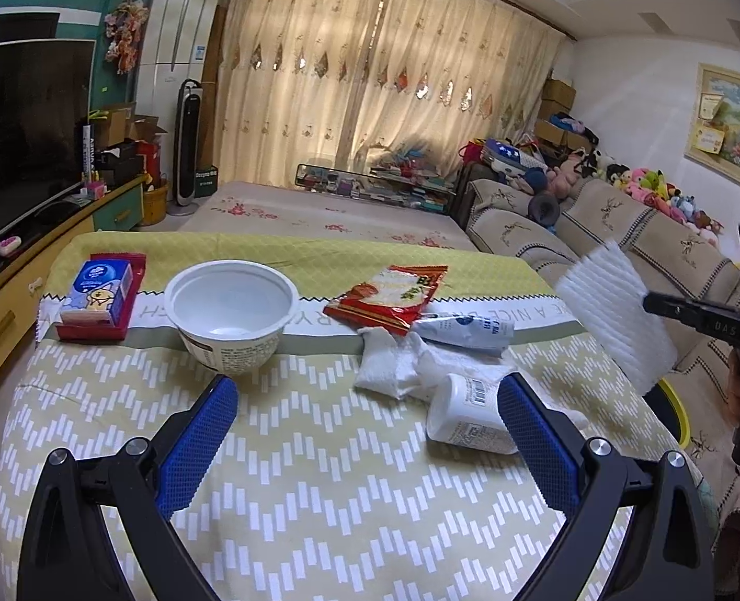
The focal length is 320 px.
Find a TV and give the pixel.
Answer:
(6, 144)

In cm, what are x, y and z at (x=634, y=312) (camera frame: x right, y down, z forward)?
(22.1, 1.2, 20.2)

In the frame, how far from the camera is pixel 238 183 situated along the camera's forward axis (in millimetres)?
2145

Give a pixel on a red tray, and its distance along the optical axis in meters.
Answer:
(134, 306), 0.222 meters

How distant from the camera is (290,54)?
1928 mm

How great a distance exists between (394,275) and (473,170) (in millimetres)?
2236

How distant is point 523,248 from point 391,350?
1.543 m

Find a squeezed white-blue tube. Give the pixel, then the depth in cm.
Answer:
(464, 330), 26.6 cm

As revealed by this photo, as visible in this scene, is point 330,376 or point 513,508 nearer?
point 513,508

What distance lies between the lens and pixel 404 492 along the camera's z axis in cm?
16.4

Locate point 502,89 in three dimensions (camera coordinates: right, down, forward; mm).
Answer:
(1163, -1808, 2172)

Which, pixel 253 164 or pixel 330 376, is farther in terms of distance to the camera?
pixel 253 164

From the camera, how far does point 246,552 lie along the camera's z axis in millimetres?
113

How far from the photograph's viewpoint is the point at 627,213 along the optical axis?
1.405 m

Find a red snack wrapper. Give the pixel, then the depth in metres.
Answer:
[393,293], 0.287 metres

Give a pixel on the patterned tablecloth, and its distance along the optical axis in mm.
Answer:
(315, 496), 151 mm

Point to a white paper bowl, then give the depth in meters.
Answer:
[234,306], 0.229 meters

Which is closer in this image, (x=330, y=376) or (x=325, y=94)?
(x=330, y=376)

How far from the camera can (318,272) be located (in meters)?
0.318

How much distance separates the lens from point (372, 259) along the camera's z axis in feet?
1.154

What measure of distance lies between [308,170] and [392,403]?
2449 millimetres

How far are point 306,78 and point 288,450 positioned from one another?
2.705 meters

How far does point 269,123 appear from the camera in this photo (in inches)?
87.79
